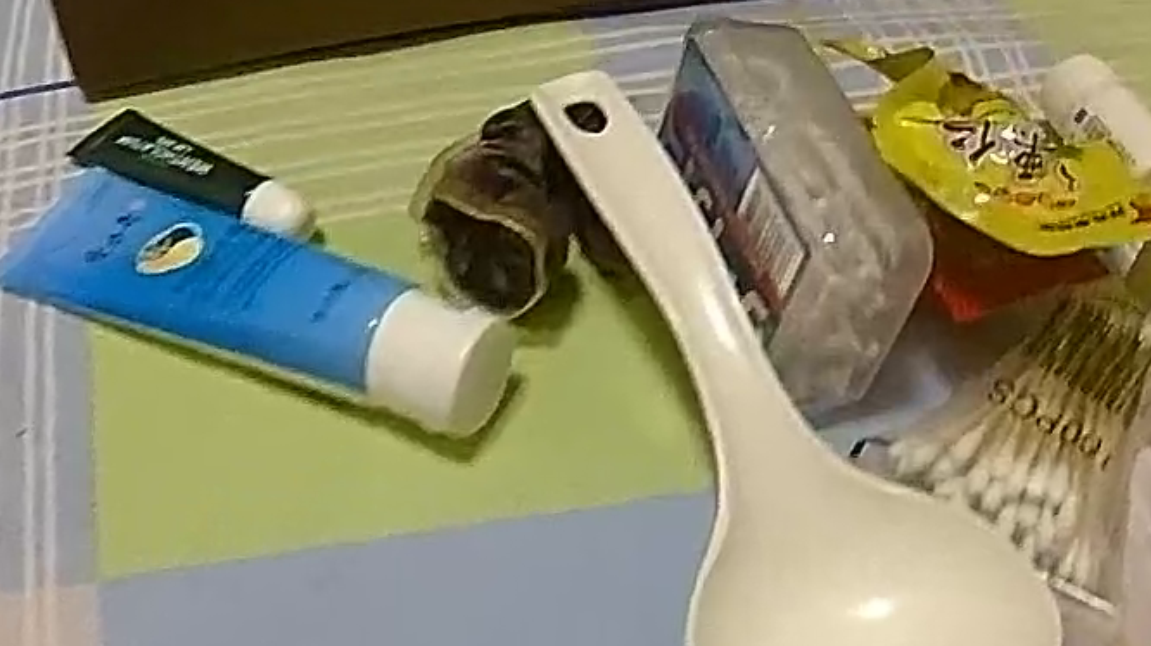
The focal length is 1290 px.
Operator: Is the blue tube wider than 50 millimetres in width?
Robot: No
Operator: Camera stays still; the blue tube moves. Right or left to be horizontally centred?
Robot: right
